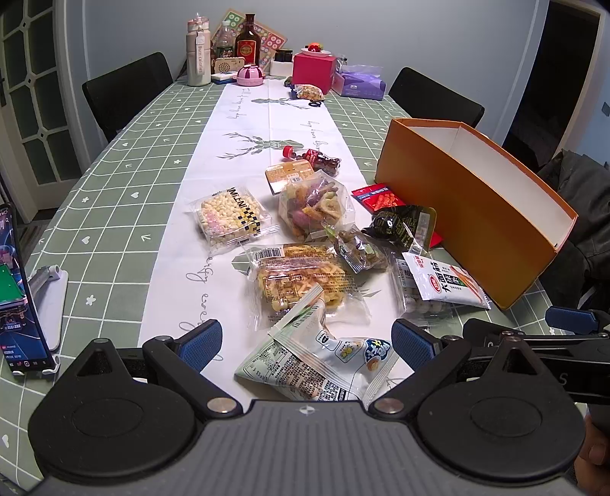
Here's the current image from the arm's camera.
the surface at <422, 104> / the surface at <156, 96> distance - 90.1 cm
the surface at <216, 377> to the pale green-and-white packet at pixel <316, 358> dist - 9.9 cm
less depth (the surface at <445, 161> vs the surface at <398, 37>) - the surface at <445, 161>
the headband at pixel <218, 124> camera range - no headband in view
